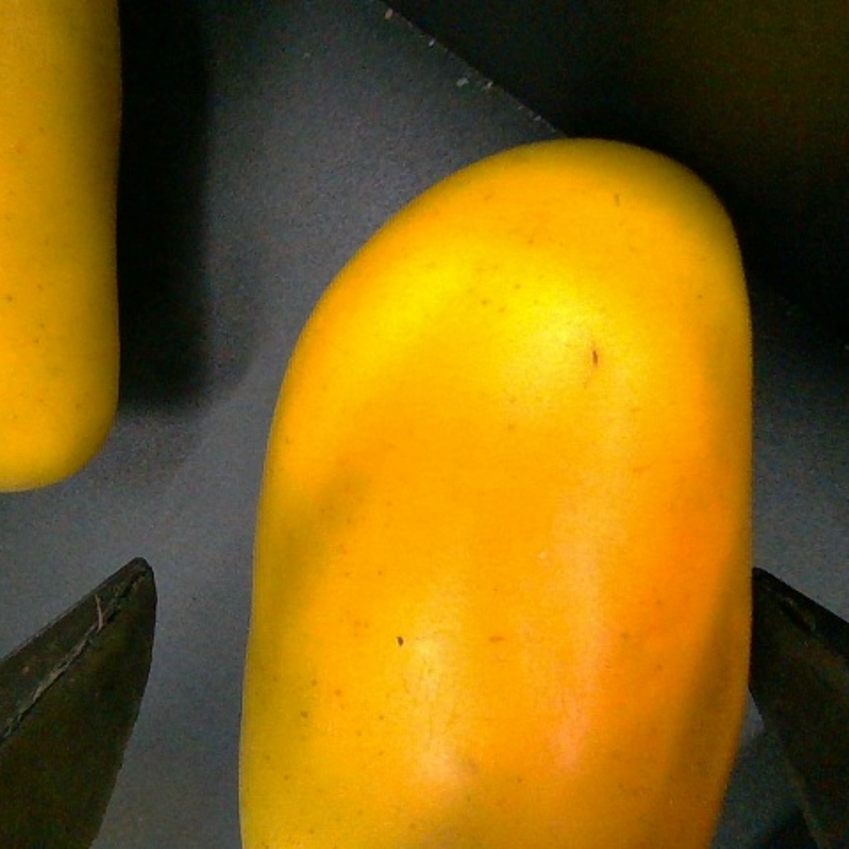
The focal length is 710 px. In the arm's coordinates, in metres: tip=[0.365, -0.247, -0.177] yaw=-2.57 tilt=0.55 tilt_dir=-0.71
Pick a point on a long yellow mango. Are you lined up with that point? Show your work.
Long yellow mango: at (501, 602)
Spot straight below the gripper: (441, 591)
Gap right in the image: about 0.008 m
Gap up in the image: about 0.007 m
Image right, in the arm's axes = (cos(yaw), sin(yaw)) = (cos(-2.57), sin(-2.57)) = (-0.841, -0.541)
Image up, in the arm's axes = (-sin(yaw), cos(yaw)) = (0.541, -0.841)
Move = gap right * image right + gap up * image up = 0.008 * (-0.841, -0.541) + 0.007 * (0.541, -0.841) = (-0.003, -0.010) m
New position = tip + move = (0.365, -0.247) + (-0.003, -0.010) = (0.362, -0.257) m
Length of the move = sqrt((-0.003)^2 + (-0.010)^2) = 0.010 m
Lined up (within 0.02 m)? 0.010 < 0.02, so yes
